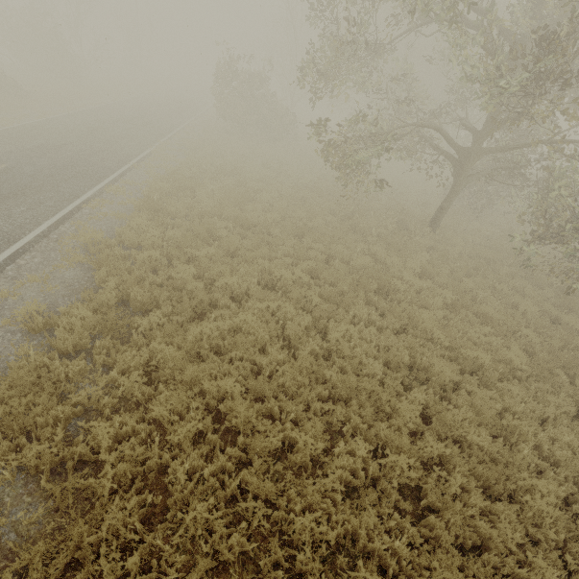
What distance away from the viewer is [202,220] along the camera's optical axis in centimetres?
1109

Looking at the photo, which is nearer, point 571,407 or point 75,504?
point 75,504

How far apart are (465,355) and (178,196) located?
11690mm

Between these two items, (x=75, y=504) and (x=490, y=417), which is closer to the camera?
(x=75, y=504)

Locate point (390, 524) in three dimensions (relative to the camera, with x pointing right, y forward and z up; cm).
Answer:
(148, 459, -347)

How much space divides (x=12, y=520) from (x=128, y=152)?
16.8 meters

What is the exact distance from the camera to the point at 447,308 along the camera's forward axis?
9.82 meters

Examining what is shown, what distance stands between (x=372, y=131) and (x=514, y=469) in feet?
40.4

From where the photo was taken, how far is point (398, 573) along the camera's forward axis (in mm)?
4223

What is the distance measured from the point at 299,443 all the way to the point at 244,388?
1.33 meters

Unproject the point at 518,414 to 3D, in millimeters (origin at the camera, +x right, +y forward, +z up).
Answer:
(4915, 6730, -2675)

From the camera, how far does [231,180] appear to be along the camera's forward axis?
593 inches

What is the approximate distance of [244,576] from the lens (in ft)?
13.0

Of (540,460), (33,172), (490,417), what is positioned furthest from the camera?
(33,172)

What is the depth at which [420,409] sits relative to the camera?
20.0ft

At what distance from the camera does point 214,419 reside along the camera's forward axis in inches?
220

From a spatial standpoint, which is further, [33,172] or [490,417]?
[33,172]

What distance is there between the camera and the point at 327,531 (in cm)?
420

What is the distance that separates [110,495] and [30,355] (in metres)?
3.28

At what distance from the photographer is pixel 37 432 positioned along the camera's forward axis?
448 centimetres

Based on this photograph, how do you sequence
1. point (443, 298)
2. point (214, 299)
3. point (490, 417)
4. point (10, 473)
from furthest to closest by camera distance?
point (443, 298), point (214, 299), point (490, 417), point (10, 473)

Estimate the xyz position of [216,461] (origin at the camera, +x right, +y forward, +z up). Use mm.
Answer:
(-1129, 4702, -2638)

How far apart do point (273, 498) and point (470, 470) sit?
11.5 feet
